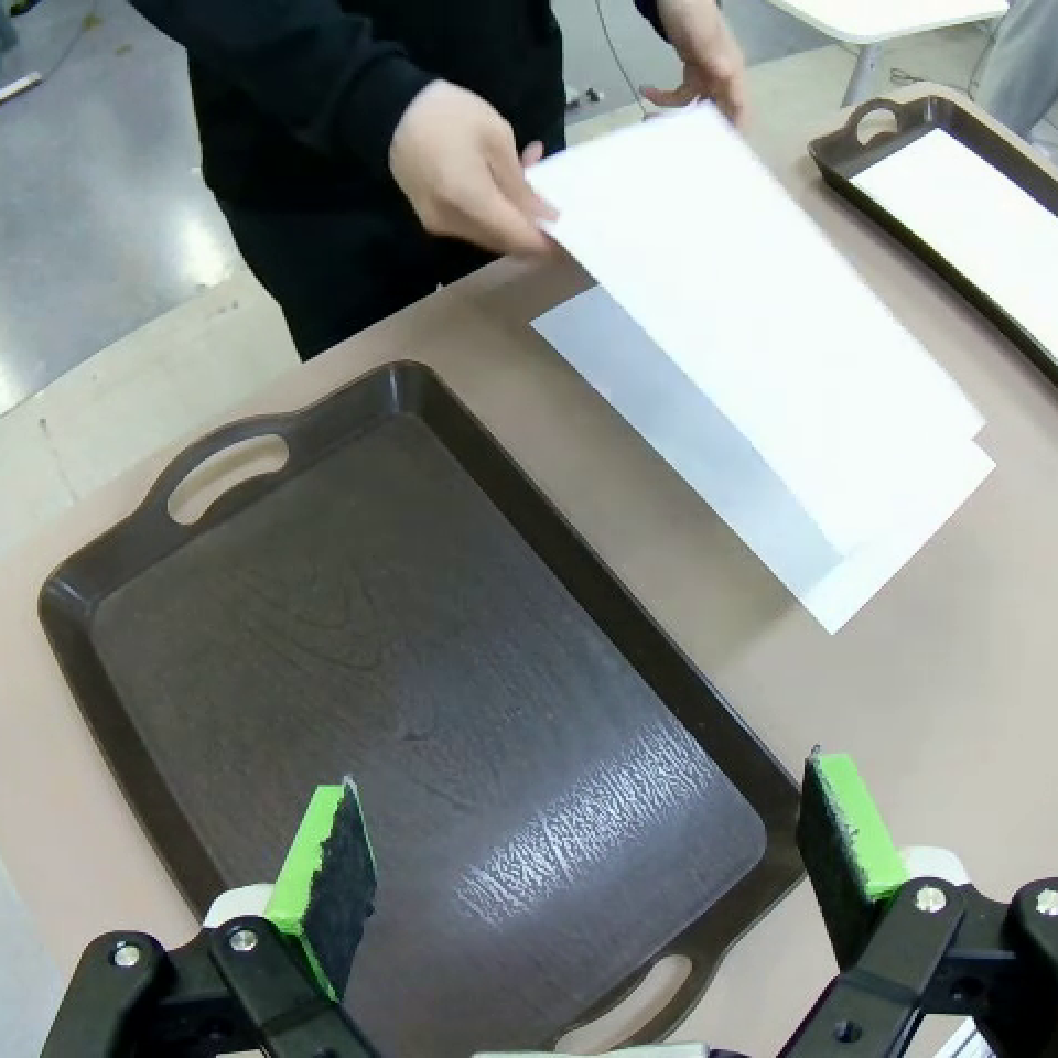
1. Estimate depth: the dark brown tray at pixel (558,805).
41.0 centimeters
